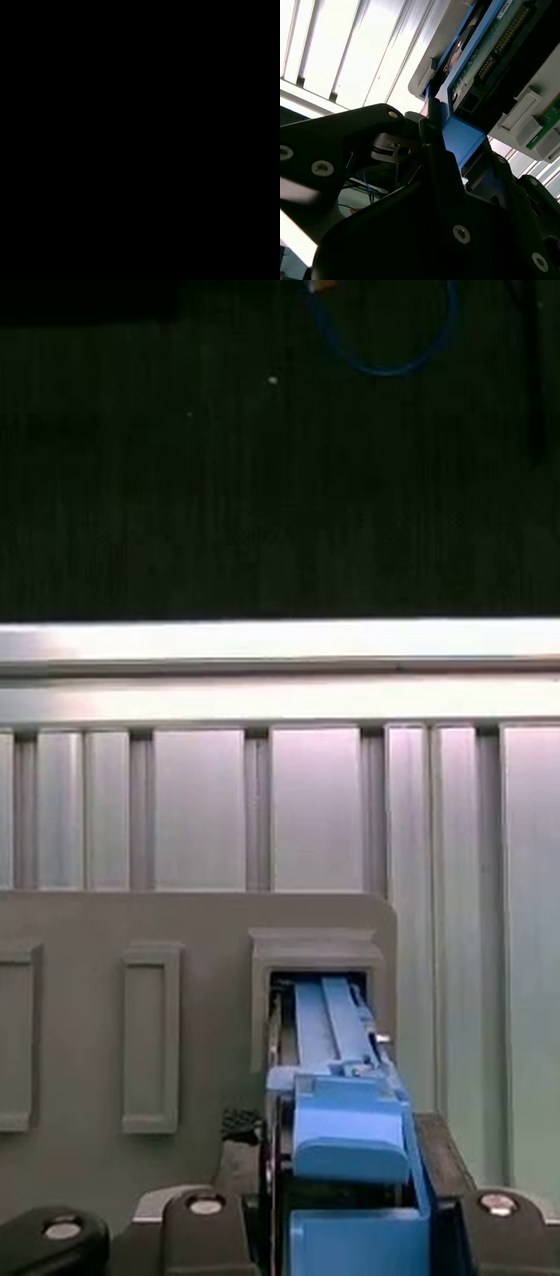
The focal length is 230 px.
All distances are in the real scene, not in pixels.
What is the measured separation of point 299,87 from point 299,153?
24.6cm

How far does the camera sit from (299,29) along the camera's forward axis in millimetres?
249

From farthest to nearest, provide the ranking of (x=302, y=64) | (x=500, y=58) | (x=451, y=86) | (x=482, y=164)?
(x=302, y=64), (x=451, y=86), (x=482, y=164), (x=500, y=58)

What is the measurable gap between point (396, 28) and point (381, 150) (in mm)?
178

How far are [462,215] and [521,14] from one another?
0.086m

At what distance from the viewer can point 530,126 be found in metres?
0.267

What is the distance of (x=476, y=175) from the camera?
0.125 meters

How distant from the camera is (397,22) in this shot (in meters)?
0.237

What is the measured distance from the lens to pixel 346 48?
0.837ft

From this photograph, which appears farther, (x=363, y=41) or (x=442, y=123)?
(x=363, y=41)

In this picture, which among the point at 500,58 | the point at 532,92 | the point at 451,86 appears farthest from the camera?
the point at 532,92

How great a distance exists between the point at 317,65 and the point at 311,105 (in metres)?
0.054

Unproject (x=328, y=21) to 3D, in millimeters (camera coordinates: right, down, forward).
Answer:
(-94, -122, 242)

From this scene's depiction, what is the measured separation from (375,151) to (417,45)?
176mm

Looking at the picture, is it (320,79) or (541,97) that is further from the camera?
(320,79)

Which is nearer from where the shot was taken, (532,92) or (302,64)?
(532,92)

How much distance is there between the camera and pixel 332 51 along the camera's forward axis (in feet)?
0.846

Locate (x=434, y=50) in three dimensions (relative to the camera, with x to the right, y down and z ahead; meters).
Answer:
(0.015, -0.095, 0.241)

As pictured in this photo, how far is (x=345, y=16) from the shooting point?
23.8cm

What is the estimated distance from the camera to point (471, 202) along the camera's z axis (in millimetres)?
81

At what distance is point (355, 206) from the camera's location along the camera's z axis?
139.4 centimetres

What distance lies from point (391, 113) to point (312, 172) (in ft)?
0.167

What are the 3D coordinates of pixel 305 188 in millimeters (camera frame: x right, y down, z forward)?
(-31, 13, 64)
